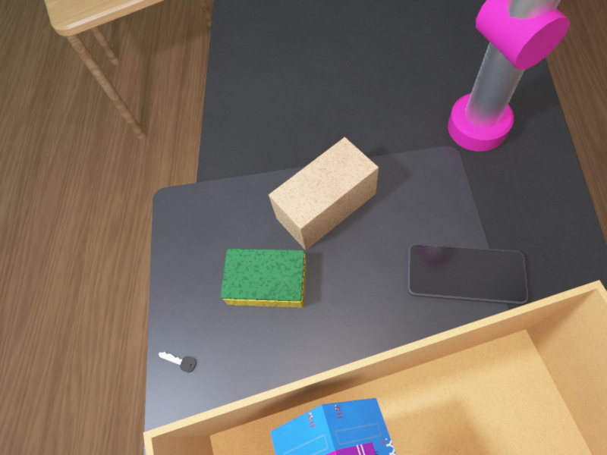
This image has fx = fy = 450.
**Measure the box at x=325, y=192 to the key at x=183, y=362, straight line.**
approximately 27.2 cm

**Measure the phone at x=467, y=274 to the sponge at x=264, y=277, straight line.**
approximately 25.3 cm

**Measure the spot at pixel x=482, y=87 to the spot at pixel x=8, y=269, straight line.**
approximately 138.5 cm

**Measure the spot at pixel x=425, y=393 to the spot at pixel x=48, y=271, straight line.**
approximately 120.7 cm

